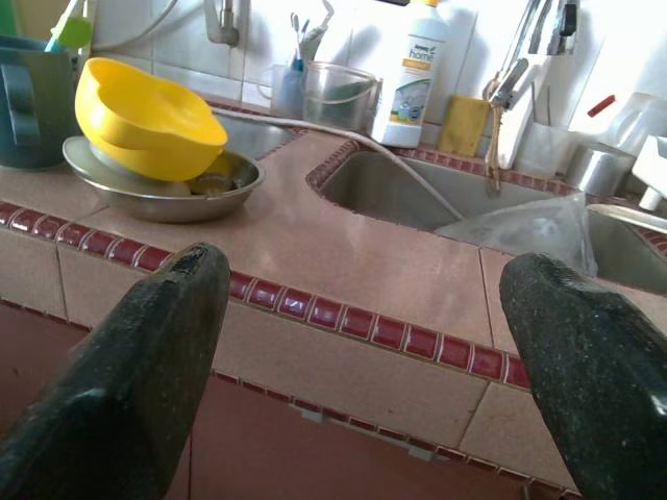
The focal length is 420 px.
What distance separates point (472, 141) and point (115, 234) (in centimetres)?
59.2

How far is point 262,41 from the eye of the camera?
2.470ft

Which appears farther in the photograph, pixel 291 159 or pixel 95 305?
pixel 291 159

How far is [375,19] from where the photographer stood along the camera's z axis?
0.696 metres

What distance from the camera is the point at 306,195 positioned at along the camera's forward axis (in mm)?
411

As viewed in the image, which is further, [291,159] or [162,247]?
[291,159]

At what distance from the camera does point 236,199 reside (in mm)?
314

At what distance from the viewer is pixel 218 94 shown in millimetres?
811

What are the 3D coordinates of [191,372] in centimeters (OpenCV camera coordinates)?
(-2.5, 2.3, 7.4)

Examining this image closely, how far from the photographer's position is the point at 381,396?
256mm

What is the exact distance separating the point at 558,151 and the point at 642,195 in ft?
0.454

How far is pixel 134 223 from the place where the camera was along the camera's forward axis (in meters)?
0.302

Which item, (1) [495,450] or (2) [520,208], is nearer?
(1) [495,450]

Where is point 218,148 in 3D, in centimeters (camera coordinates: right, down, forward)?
(-8.7, -7.3, 31.7)

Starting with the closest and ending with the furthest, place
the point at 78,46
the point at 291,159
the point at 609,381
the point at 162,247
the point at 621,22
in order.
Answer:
1. the point at 609,381
2. the point at 162,247
3. the point at 78,46
4. the point at 291,159
5. the point at 621,22

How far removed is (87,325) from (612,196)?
70.8 centimetres

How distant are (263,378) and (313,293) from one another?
69 millimetres

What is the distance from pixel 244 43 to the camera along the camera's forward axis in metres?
0.761

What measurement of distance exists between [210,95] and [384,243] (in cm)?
60.2

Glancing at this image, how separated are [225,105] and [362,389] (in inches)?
24.62

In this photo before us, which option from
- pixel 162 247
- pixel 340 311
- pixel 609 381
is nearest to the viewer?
pixel 609 381

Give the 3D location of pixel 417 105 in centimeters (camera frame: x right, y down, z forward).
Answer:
(13.2, -21.7, 65.4)

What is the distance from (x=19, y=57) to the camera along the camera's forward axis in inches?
11.90
